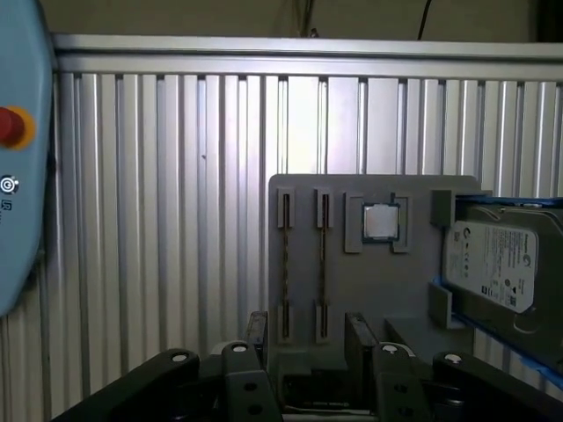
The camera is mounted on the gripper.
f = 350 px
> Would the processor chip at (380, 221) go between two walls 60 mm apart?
Yes
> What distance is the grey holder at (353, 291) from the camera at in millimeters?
343 mm
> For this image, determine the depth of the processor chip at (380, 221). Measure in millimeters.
328 mm
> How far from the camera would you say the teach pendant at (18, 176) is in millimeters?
299 mm
